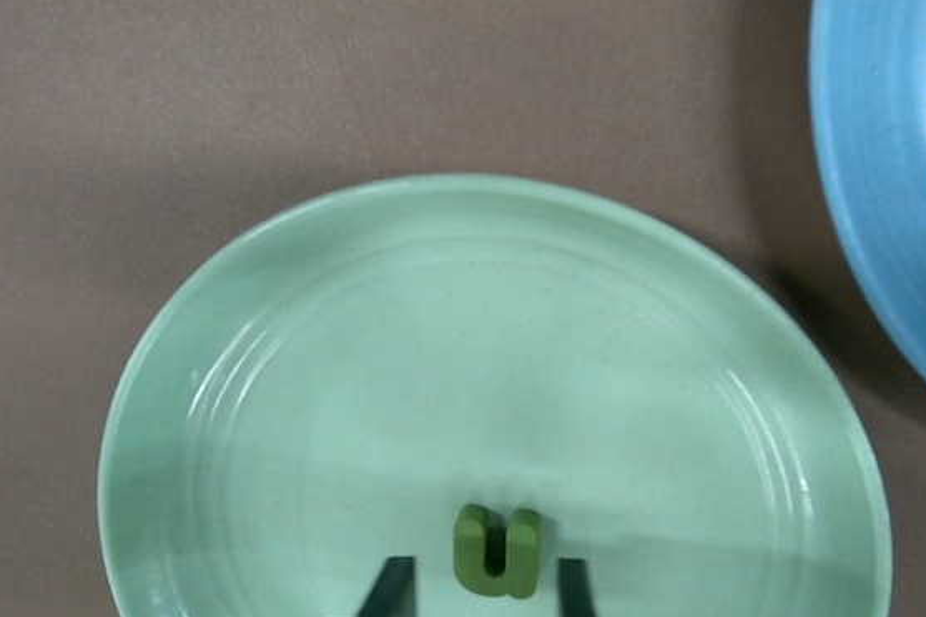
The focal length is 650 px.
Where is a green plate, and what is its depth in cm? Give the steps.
Position in the image: (413, 350)
Opposite edges: (100, 523), (855, 415)
Apparent size = sqrt((855 - 100)^2 + (523 - 415)^2) = 763 px
Real size ≈ 18.7 cm
Depth = focal length * real size / apparent size = 650 * 18.7 / 763 = 15.9 cm
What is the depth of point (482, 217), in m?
0.141
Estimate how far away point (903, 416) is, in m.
0.162
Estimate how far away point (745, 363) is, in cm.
15.0
